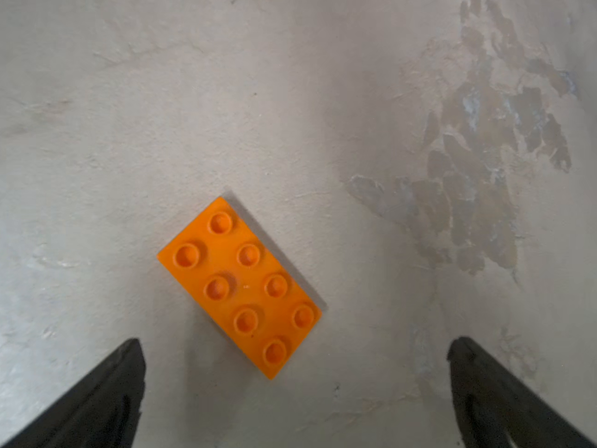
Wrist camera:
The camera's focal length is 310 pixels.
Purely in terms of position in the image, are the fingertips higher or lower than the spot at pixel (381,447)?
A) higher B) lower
A) higher
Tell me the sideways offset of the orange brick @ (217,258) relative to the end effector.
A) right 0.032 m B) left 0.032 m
B) left 0.032 m
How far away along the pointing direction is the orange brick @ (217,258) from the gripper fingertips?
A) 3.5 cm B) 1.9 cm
A) 3.5 cm
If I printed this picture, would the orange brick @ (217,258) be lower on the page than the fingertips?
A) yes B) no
B) no
